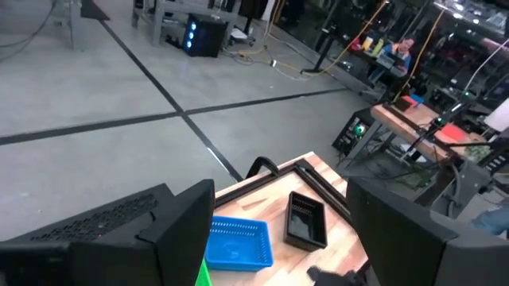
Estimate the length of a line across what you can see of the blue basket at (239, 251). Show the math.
Physical size ≈ 11.6 cm
Edges: (238, 270), (241, 219)
Size in pixels = √((241 − 238)² + (270 − 219)²) = 51 px
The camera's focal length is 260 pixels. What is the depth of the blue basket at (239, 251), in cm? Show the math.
Depth = focal length × physical size / size in pixels = 260 × 11.6 / 51 = 59.1 cm
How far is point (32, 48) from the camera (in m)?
2.36
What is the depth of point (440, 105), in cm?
320.0
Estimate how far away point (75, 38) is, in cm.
254.1
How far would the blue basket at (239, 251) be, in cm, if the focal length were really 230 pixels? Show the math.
Depth = focal length × physical size / size in pixels = 230 × 11.6 / 51 = 52.3 cm
